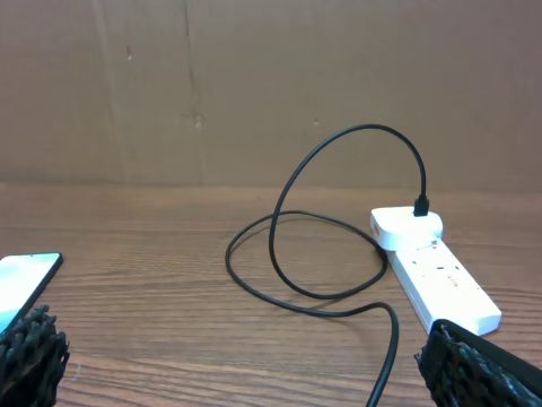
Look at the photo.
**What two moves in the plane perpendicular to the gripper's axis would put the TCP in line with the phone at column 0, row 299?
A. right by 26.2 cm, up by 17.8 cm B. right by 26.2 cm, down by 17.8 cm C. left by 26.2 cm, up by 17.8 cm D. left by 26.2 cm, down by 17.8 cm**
D

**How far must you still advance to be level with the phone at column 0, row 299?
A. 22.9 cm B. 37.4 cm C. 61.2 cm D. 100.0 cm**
A

